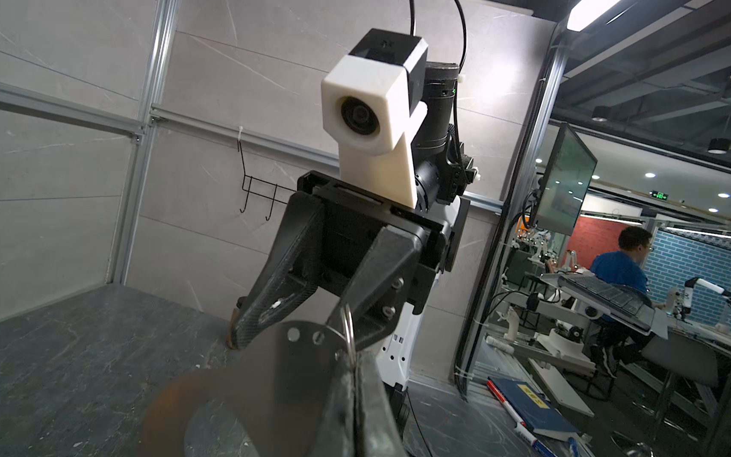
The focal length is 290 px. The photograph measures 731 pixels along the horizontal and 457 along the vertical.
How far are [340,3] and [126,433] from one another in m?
0.948

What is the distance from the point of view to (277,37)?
75.0cm

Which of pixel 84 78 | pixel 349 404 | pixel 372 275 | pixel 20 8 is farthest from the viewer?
pixel 84 78

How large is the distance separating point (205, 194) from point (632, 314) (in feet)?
3.309

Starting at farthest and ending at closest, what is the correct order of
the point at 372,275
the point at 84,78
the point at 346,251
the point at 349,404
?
the point at 84,78
the point at 346,251
the point at 372,275
the point at 349,404

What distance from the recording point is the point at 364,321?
16.7 cm

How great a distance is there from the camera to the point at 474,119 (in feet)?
2.469

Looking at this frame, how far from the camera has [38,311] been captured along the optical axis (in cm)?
61.1

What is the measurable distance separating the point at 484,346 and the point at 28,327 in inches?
49.54

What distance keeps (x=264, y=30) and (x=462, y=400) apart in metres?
1.056

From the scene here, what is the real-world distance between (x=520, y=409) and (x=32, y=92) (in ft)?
4.107

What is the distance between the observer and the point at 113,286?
774mm

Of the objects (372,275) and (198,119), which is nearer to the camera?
(372,275)

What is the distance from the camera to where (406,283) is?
0.534ft

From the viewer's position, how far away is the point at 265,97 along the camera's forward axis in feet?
2.531

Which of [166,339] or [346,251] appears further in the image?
[166,339]

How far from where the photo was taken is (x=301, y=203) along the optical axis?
0.165 meters

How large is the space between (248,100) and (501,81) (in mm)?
685

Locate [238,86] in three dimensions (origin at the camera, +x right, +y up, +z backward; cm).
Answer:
(-35.7, 37.3, -77.2)

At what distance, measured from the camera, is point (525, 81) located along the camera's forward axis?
733mm

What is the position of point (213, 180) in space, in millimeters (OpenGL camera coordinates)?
(-438, 132, -807)

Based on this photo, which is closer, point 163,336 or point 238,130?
point 163,336

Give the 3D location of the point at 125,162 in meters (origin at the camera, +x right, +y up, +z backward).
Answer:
(-0.669, 0.172, -0.766)
